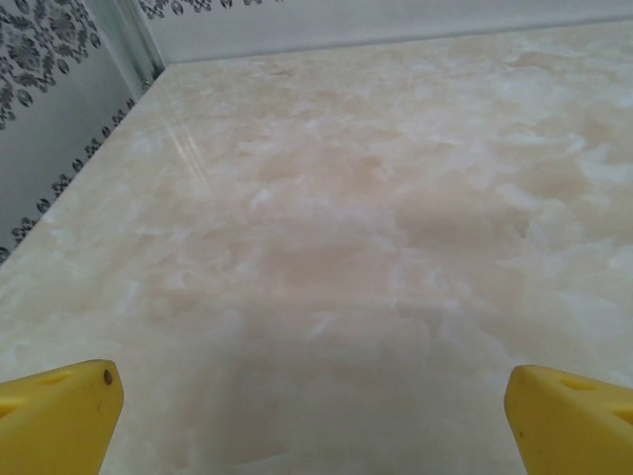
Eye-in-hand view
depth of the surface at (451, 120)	0.281 meters
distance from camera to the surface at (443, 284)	0.195 meters
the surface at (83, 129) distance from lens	0.409 meters
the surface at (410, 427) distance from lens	0.155 meters
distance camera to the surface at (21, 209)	0.344 meters
